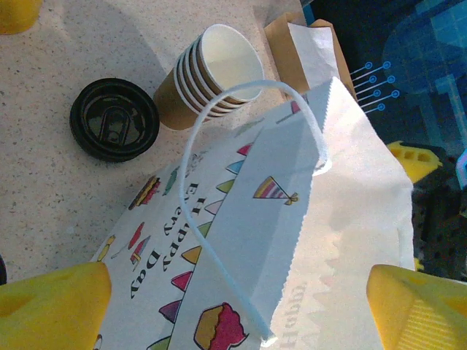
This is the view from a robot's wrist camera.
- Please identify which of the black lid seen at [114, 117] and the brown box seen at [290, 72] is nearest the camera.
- The black lid
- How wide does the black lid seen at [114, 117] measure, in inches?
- ~3.5in
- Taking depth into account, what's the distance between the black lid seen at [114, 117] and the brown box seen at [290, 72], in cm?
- ~38.6cm
